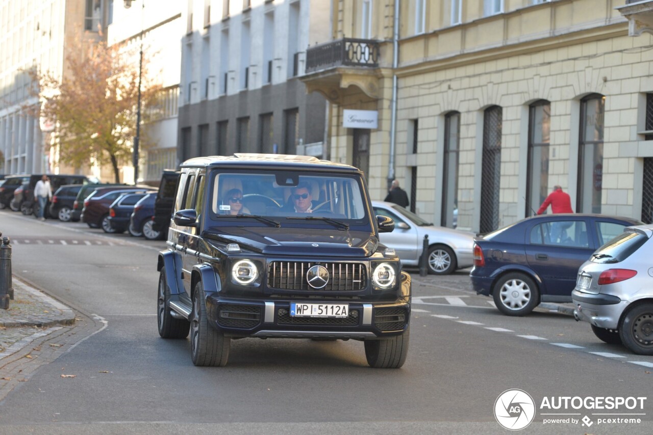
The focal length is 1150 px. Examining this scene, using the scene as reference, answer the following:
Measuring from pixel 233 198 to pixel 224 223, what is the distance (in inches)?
11.4

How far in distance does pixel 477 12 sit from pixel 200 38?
2691 cm

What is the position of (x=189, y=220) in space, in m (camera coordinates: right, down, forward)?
(-1.27, 0.03, 10.61)

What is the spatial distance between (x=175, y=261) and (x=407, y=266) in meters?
13.4

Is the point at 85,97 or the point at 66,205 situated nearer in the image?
the point at 66,205

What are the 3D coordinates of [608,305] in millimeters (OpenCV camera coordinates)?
(3001, 942, 12211)

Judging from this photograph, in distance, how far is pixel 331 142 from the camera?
1507 inches

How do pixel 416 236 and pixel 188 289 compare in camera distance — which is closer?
pixel 188 289

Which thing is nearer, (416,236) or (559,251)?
(559,251)

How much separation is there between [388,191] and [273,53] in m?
14.6

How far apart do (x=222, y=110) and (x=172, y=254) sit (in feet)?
132

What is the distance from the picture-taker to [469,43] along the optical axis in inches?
1190

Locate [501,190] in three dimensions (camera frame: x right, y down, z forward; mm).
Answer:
(4371, -670, 28688)

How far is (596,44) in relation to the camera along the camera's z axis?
82.2ft

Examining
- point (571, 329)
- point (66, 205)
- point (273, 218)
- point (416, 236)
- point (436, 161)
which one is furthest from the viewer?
point (66, 205)

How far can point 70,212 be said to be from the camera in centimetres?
4600

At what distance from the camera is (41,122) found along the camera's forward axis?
75.1 meters

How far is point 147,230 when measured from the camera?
34.4 m

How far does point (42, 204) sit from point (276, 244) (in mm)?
38321

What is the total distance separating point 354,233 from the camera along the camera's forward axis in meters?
10.4

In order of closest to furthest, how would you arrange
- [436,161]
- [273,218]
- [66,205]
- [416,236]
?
[273,218] < [416,236] < [436,161] < [66,205]

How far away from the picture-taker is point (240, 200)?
10609 millimetres

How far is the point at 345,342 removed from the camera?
1247 centimetres
